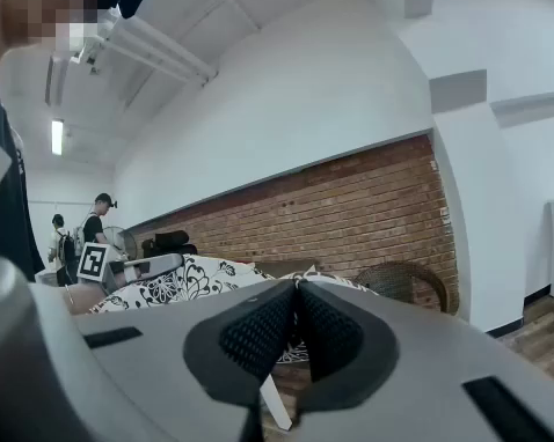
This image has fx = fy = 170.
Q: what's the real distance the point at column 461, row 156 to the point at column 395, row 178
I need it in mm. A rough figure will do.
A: 432 mm.
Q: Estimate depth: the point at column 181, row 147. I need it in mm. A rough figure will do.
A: 1862 mm.
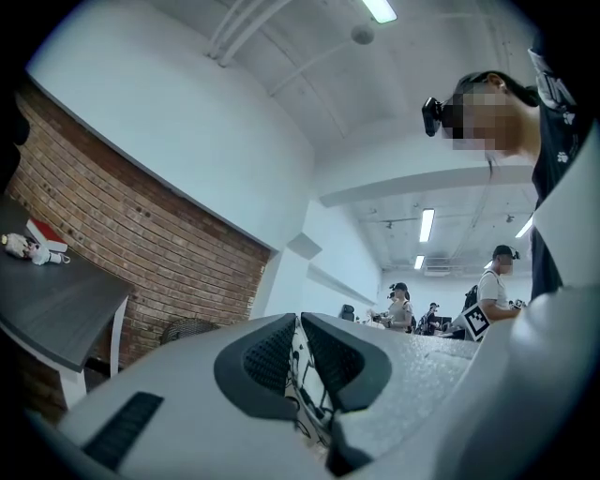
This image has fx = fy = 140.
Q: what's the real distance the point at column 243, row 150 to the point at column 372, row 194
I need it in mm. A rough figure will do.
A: 1302 mm.
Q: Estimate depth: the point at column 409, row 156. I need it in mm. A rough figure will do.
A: 1037 mm.
